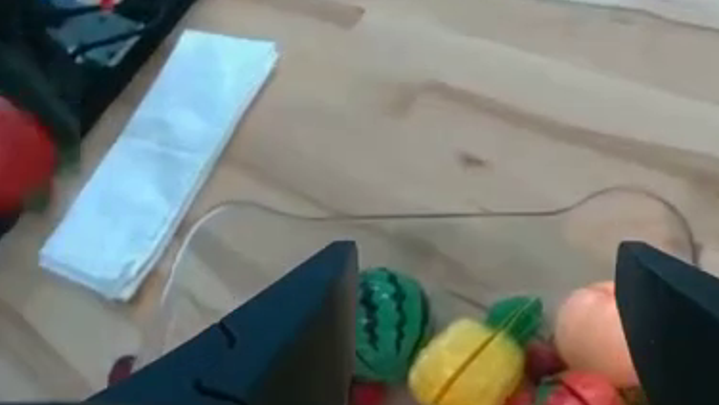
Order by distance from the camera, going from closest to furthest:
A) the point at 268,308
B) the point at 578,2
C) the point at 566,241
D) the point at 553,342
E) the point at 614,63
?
1. the point at 268,308
2. the point at 553,342
3. the point at 566,241
4. the point at 614,63
5. the point at 578,2

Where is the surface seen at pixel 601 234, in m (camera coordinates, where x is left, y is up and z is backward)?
(-0.140, -0.019, -0.348)

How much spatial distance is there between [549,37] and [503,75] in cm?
4.3

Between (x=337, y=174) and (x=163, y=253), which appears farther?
(x=163, y=253)

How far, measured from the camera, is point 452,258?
385mm

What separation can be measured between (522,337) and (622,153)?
5.22 inches

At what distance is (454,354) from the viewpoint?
31.0 centimetres

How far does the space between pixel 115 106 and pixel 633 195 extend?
1.558 feet

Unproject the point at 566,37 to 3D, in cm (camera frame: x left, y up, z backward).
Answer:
(-14.6, 11.7, -41.9)

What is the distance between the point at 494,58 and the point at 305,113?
156 millimetres

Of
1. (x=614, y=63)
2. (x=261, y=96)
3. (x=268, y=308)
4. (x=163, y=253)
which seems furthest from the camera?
(x=261, y=96)

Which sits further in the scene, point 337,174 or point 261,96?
point 261,96

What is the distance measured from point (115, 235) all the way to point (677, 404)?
0.49m

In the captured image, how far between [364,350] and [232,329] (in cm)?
26.7

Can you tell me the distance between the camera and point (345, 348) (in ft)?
0.31

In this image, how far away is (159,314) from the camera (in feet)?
1.55

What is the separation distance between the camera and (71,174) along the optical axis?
596mm

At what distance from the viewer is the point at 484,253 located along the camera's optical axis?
1.239ft

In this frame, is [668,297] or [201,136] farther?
[201,136]

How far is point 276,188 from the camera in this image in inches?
18.80

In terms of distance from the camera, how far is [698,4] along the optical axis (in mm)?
383

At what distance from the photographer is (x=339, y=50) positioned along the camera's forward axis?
516 mm

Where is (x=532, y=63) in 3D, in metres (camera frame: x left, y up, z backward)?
(-0.122, 0.097, -0.423)
